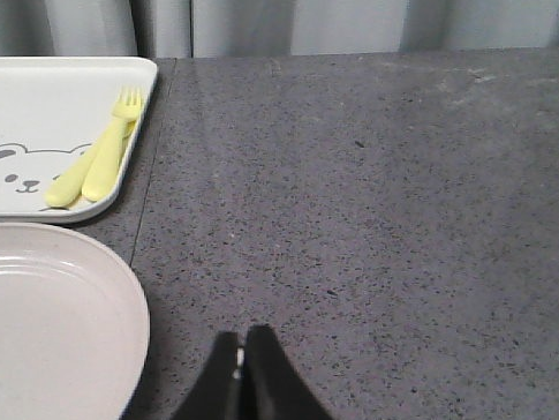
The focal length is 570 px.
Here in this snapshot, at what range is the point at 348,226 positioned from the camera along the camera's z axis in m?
0.39

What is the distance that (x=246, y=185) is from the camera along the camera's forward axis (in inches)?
16.80

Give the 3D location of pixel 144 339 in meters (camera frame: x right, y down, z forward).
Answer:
(-0.066, 0.063, 0.273)

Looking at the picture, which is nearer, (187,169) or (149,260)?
(149,260)

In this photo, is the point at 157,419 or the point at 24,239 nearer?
the point at 157,419

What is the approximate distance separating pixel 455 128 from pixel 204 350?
1.010 ft

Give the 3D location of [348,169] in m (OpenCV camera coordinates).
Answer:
(0.053, -0.032, 0.446)

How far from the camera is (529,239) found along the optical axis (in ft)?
1.25

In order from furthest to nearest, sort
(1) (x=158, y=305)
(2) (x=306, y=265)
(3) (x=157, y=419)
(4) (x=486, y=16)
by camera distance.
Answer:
(4) (x=486, y=16) → (2) (x=306, y=265) → (1) (x=158, y=305) → (3) (x=157, y=419)

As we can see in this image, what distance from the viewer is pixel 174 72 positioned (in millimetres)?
588

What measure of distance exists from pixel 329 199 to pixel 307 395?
0.33 meters

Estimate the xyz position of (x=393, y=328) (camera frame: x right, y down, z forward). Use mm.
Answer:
(63, 65, 318)

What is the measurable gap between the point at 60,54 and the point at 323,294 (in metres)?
0.46

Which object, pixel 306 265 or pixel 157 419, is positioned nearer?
pixel 157 419

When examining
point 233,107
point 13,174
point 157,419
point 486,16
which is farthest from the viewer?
point 486,16

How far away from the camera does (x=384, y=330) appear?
31.6cm

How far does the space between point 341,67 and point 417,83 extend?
8.1 centimetres

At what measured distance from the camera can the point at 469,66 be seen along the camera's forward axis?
0.60m

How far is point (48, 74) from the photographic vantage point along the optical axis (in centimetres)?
57.3

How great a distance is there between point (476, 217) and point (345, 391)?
0.17m

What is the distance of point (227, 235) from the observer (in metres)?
0.38

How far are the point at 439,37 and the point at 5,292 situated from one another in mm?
531

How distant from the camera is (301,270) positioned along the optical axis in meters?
0.35
